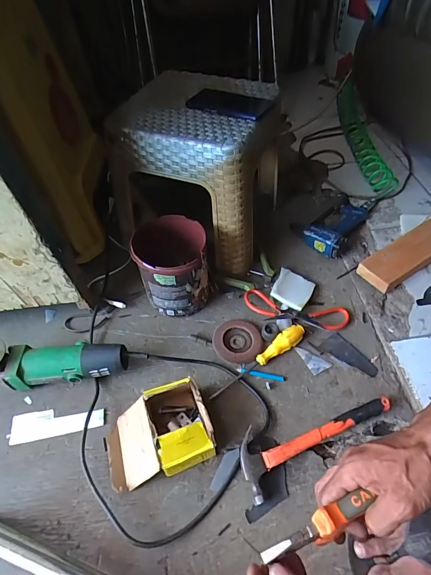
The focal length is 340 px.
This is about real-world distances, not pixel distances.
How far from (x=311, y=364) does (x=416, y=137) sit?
81.2cm

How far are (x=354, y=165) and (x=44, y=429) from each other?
1010mm

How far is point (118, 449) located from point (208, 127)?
0.556 m

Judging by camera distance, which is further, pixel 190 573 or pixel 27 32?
pixel 27 32

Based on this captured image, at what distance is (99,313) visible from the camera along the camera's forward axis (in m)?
0.711

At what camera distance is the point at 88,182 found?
77.5 centimetres

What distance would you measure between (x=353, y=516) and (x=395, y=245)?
1.871 ft

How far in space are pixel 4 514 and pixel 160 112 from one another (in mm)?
691

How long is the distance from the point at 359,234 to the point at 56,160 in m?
0.693

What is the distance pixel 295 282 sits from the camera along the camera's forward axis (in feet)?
2.430

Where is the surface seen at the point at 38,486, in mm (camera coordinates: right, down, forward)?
(-268, 301, 516)

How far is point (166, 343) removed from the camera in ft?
2.182

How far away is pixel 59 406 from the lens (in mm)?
591

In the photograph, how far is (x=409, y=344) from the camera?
0.631m

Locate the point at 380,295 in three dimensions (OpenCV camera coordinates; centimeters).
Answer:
(34.7, 1.8, 71.7)

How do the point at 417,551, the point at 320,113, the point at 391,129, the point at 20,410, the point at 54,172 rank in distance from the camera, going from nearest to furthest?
the point at 417,551
the point at 20,410
the point at 54,172
the point at 391,129
the point at 320,113

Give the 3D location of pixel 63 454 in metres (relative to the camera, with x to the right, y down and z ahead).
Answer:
(-0.242, 0.265, 0.542)

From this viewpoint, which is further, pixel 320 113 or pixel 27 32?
pixel 320 113

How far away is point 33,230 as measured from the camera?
1.699 feet

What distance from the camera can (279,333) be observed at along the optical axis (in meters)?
0.637

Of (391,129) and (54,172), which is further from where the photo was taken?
(391,129)

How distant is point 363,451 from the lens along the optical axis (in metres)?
0.347

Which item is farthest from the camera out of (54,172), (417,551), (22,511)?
(54,172)
